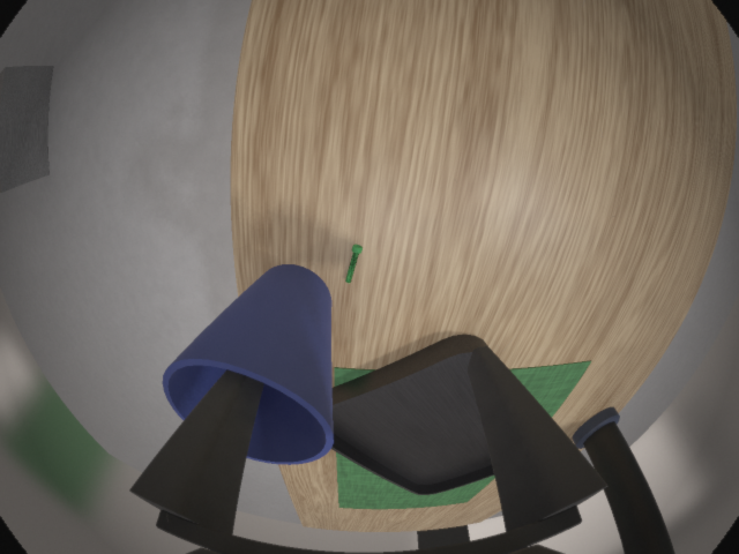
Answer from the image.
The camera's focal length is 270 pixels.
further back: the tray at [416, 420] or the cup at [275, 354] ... the tray
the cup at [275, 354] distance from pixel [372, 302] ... 10.0 cm
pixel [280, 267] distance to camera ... 16.5 cm
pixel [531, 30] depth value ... 9.6 cm
